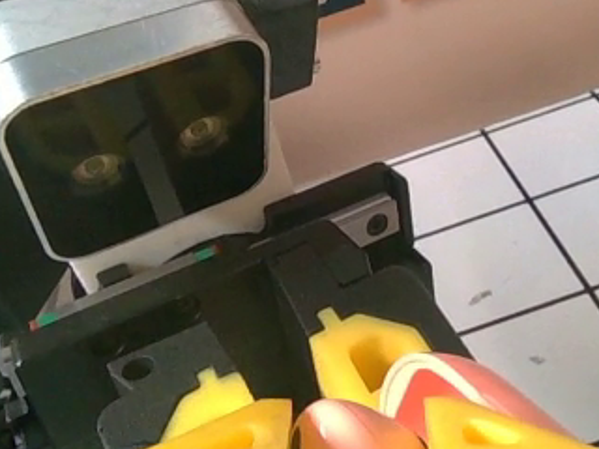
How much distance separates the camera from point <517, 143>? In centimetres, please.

Point <517, 143> sits about 59.4 centimetres away.

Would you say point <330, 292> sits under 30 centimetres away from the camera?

yes

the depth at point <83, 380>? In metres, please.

Close to 0.153 metres.

